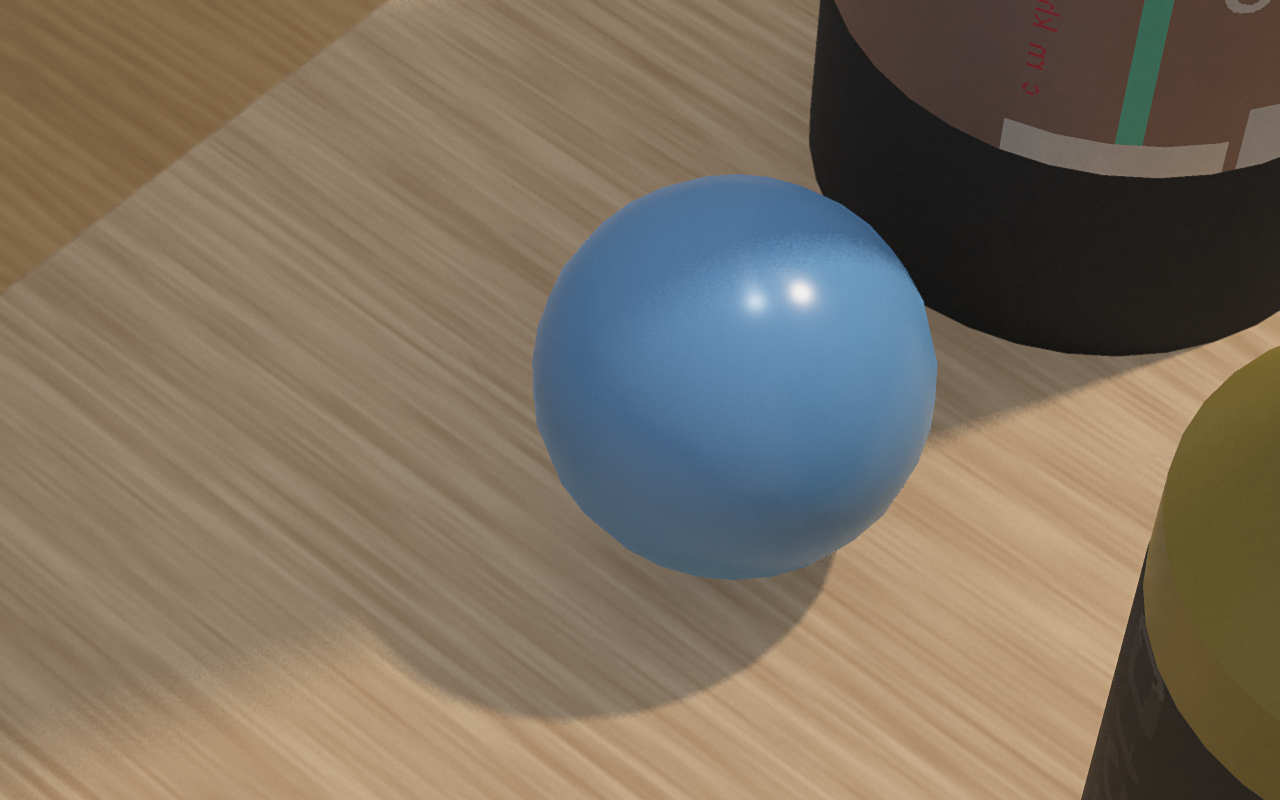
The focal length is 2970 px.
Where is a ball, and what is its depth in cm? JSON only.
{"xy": [734, 376], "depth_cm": 38.0}
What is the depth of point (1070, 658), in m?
0.414
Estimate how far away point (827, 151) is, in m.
0.458
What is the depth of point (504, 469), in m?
0.432
